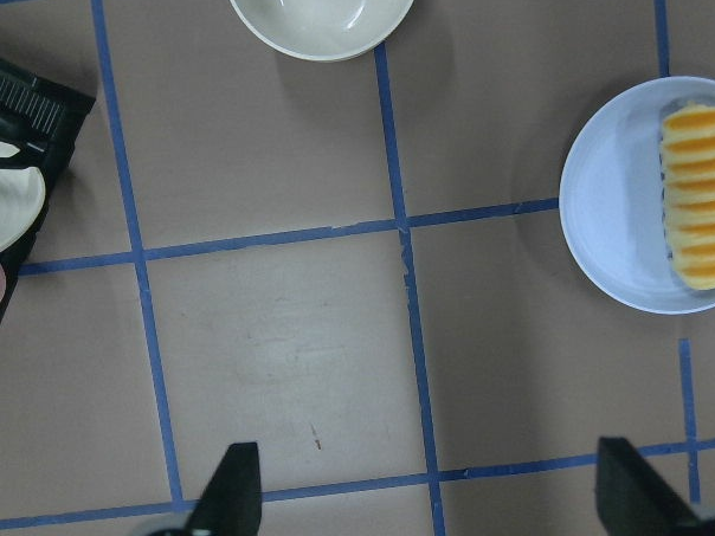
[request] Report the horizontal and vertical correction that brings the gripper in line with the plate at <609, 193>.
a. right by 0.185m, up by 0.074m
b. left by 0.185m, up by 0.074m
c. left by 0.185m, down by 0.074m
d. right by 0.185m, down by 0.074m
[reply] a
[request] Robot, how far forward along the approach axis is the plate at <609, 193> from your fingertips?
a. 0.495m
b. 0.336m
c. 0.727m
d. 1.070m
[reply] b
